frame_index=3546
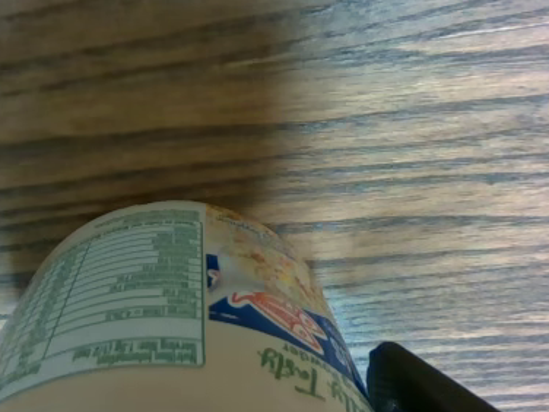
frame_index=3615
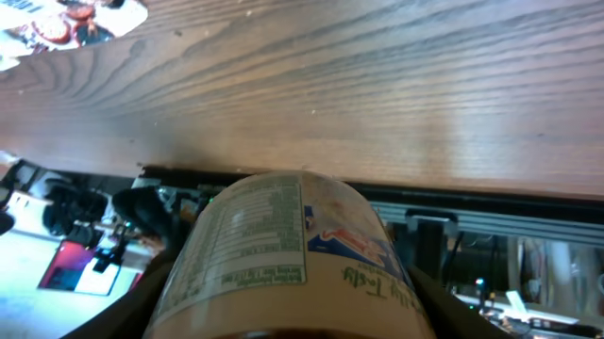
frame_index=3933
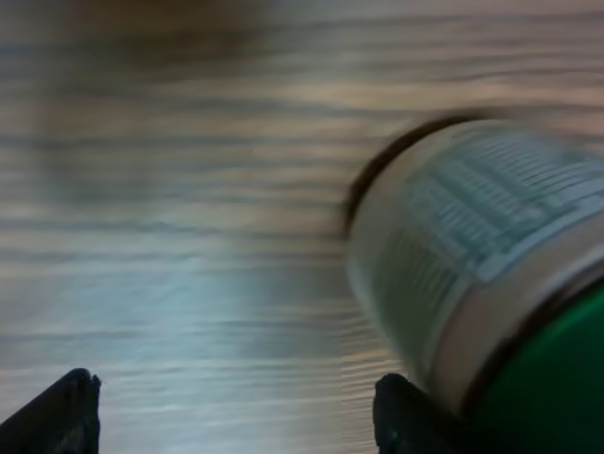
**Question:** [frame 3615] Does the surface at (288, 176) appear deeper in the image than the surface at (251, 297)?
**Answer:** yes

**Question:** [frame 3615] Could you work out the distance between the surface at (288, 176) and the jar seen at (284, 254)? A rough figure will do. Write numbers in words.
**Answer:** three centimetres

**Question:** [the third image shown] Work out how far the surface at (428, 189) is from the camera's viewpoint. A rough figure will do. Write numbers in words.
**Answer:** eleven centimetres

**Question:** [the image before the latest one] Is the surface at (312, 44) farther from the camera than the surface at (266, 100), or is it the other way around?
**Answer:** the surface at (266, 100)

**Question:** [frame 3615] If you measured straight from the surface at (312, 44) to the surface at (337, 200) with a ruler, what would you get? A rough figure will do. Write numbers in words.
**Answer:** ten centimetres

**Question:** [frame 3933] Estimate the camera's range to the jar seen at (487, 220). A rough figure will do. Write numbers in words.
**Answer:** nine centimetres

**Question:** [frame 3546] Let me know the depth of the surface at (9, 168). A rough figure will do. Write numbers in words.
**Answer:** nine centimetres

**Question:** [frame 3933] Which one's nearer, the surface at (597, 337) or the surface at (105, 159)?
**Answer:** the surface at (597, 337)

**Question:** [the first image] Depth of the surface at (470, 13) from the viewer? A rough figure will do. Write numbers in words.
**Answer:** nine centimetres

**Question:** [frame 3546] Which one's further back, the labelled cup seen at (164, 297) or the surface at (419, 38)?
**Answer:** the surface at (419, 38)

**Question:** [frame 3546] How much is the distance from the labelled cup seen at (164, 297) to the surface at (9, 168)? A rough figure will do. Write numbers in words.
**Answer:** five centimetres

